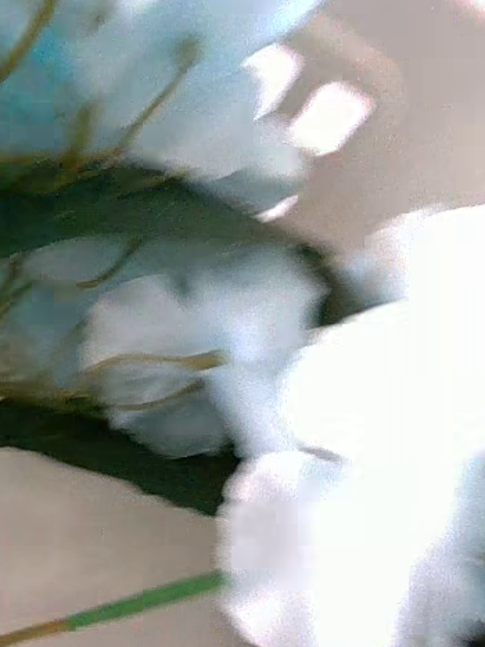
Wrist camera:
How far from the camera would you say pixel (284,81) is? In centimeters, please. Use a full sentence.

Seen from the camera, pixel (284,81) lies at a depth of 17.5cm.

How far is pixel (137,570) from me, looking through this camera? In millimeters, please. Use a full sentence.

Relative to the camera, pixel (137,570) sits at a depth of 174mm.

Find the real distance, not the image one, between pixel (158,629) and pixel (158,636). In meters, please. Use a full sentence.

Pixel (158,629) and pixel (158,636) sit about 0.002m from each other.

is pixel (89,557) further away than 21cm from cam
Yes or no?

no

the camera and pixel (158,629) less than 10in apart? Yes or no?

yes

